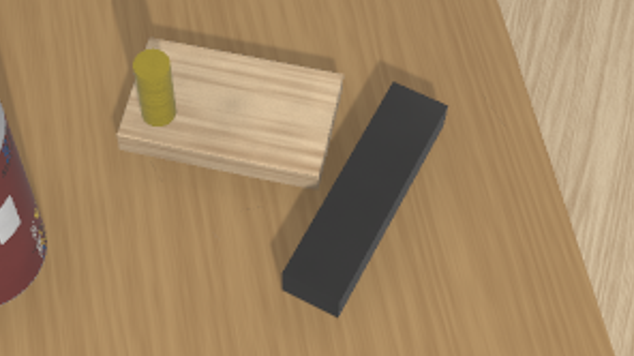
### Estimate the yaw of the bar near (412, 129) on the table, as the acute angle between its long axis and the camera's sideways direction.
63 deg.

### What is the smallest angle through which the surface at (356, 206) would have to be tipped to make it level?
0 deg.

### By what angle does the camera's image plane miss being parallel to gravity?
62 deg.

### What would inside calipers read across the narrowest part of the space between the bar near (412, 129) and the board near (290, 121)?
9 mm.

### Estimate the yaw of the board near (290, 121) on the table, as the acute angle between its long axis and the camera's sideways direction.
12 deg.

